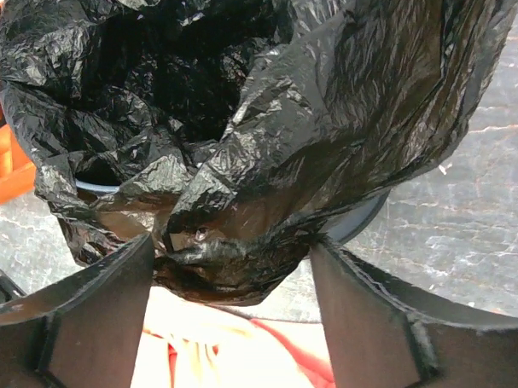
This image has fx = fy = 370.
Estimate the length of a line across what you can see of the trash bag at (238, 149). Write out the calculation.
True span: about 19.2 cm
Edge pixels: (24, 149), (454, 149)
Apparent span = 454 - 24 = 430 px
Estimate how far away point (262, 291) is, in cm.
14.2
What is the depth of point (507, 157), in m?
0.336
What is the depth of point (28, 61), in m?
0.187
